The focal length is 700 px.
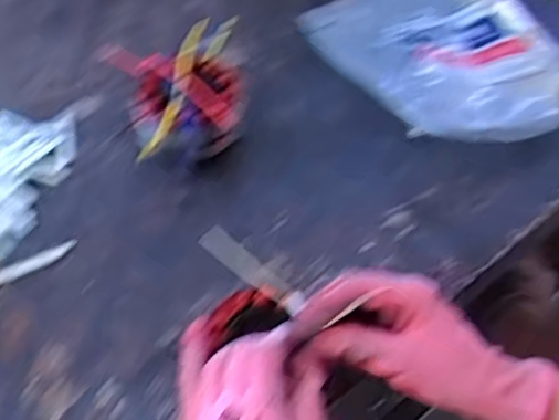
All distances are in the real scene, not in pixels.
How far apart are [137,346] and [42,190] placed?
0.171 meters

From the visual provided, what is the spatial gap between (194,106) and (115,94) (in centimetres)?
12.2

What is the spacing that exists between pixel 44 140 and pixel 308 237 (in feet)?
0.838

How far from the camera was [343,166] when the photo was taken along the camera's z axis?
585 mm

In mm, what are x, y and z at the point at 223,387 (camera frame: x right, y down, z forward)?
(-35, 110, 436)

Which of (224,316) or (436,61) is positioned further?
(436,61)

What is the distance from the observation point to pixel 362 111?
608mm

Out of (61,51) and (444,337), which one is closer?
(444,337)

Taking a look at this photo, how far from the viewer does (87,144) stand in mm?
620

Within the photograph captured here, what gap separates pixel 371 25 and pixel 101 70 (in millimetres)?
271

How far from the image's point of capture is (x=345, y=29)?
2.296ft

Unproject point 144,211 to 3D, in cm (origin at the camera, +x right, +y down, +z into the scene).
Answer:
(-11.3, 0.1, 58.2)

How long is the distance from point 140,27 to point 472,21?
13.31 inches

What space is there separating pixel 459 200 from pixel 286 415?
0.853 ft

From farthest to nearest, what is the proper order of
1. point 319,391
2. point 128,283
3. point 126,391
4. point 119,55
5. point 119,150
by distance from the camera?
1. point 119,55
2. point 119,150
3. point 128,283
4. point 126,391
5. point 319,391

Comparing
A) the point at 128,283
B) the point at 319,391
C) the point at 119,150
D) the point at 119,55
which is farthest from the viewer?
the point at 119,55

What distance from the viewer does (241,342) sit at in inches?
18.02

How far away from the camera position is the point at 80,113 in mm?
664

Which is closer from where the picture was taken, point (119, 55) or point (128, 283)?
point (128, 283)

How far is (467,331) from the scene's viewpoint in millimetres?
440

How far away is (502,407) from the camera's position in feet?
1.404

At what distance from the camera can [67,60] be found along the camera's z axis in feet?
2.304

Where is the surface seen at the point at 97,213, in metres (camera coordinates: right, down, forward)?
(-0.150, 0.003, 0.577)
